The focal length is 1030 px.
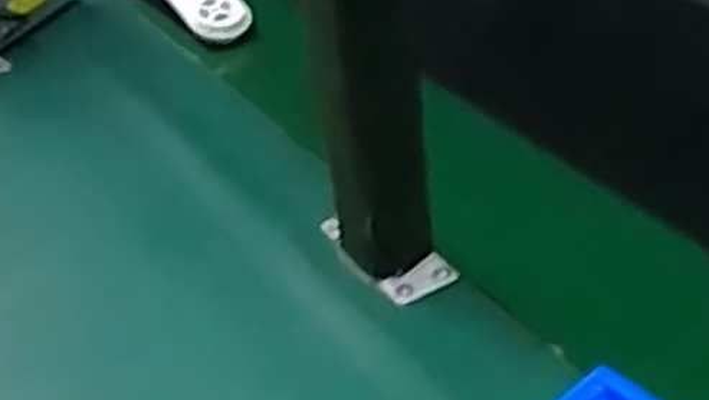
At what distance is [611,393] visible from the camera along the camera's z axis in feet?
1.378

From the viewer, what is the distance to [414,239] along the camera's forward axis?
0.603 meters

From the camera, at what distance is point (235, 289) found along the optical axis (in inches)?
27.10

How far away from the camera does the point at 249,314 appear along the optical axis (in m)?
0.694

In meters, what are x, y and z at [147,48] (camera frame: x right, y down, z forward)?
(-0.167, -0.127, 0.898)

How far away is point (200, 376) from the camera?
0.736m

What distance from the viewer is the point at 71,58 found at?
91.8cm

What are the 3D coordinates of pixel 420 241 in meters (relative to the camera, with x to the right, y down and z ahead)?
(0.040, 0.024, 0.606)

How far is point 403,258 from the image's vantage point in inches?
23.81

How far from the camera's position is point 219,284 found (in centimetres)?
69.7

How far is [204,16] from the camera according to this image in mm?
922
